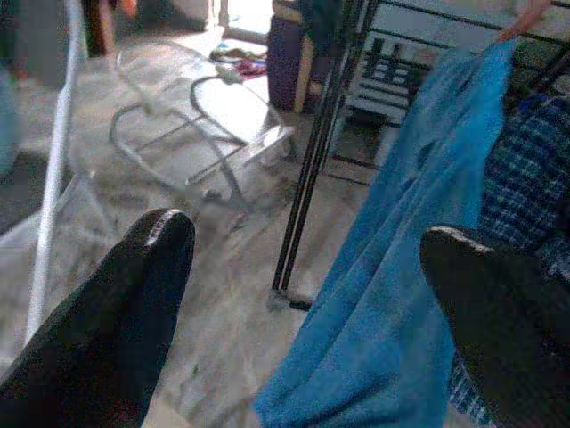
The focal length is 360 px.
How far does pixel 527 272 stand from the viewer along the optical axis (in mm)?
70

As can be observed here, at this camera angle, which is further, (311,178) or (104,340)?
(311,178)

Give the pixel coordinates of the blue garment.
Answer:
(401, 268)

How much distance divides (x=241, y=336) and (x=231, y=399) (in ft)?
0.458

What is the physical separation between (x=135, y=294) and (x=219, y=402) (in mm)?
788

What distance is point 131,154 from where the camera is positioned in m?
1.253

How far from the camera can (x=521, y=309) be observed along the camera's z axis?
6.4 cm

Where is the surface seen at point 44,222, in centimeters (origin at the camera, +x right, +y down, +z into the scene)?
(-37.0, 1.3, 54.9)

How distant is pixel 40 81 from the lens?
0.520 meters

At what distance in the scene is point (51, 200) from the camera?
21.61 inches

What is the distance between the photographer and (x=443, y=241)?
9.2 centimetres

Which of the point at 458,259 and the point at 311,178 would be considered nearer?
the point at 458,259

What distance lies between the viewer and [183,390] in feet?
2.475

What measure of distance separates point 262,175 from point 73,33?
33.35 inches

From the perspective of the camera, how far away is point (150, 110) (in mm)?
1049

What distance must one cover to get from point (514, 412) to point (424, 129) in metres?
0.225

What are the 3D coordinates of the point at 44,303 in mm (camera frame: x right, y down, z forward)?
(-404, 148, 598)

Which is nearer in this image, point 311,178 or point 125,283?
point 125,283
